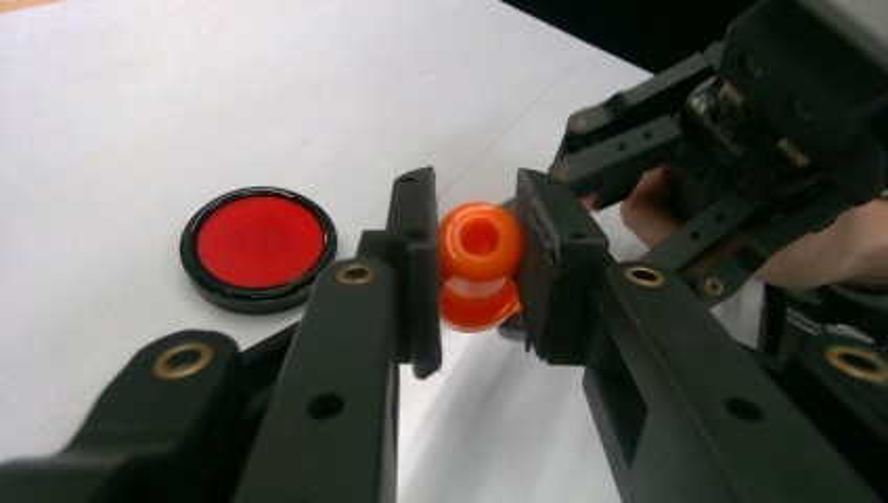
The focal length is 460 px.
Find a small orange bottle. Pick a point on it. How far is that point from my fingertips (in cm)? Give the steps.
Where the fingertips would meet: at (464, 231), depth ≈ 10.8 cm
Small orange bottle: at (478, 231), depth ≈ 10.4 cm
Ahead = object depth - fingertip depth = 10.4 - 10.8 = -0.4 cm
Right of the fingertips ≈ 0.3 cm
Down from the fingertips ≈ 0.0 cm
Straight-line distance = sqrt(ahead^2 + right^2 + down^2) = sqrt((-0.4)^2 + 0.3^2 + 0.0^2) = 0.5 cm
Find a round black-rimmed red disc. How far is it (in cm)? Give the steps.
Pixel: (256, 246)
Edge pixels: (181, 250), (334, 250)
Apparent size = 334 - 181 = 153 px
True size ≈ 6.5 cm
Distance from the camera = focal length * true size / apparent size = 460 * 6.5 / 153 = 19.5 cm
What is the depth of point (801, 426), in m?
0.049
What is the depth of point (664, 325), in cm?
6.4
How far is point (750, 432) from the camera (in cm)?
4.8
